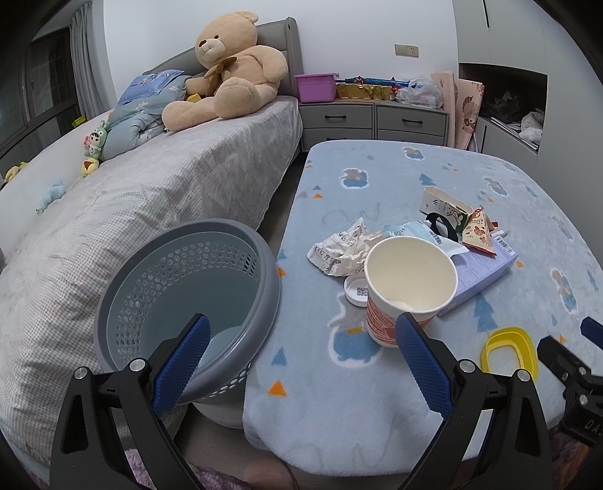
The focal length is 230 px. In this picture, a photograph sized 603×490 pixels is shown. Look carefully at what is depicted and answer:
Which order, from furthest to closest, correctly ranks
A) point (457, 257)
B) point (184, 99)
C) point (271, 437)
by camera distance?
point (184, 99) > point (457, 257) > point (271, 437)

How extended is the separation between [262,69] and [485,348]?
143.4 cm

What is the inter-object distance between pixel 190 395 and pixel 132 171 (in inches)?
25.71

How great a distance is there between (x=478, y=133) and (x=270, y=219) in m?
1.337

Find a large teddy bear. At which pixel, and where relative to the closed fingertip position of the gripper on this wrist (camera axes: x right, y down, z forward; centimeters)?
[230,68], offset (-41.8, -112.4, 82.7)

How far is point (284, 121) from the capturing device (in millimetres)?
1011

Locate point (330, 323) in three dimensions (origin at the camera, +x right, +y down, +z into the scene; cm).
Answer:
(2.6, 6.3, 21.5)

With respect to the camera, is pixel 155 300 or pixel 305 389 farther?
pixel 155 300

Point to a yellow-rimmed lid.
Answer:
(509, 351)

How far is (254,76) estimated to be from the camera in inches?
38.22

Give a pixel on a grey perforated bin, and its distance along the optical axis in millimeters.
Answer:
[189,298], 387 millimeters

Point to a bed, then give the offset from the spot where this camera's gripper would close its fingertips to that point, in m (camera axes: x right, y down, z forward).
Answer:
[151, 189], offset (-0.319, -0.179, 0.267)

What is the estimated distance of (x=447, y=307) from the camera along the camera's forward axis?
18.9 centimetres

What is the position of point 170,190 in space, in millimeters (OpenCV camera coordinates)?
(-289, -146, 431)

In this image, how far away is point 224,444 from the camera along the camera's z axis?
42.5 centimetres

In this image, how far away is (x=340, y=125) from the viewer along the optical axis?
48.59 inches

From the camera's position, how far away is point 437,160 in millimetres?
464

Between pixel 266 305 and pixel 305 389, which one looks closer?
pixel 305 389

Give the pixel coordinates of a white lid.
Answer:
(356,289)

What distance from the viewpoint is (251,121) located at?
76.7cm

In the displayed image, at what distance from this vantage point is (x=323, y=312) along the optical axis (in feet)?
0.737

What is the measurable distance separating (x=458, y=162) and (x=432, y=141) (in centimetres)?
93.6
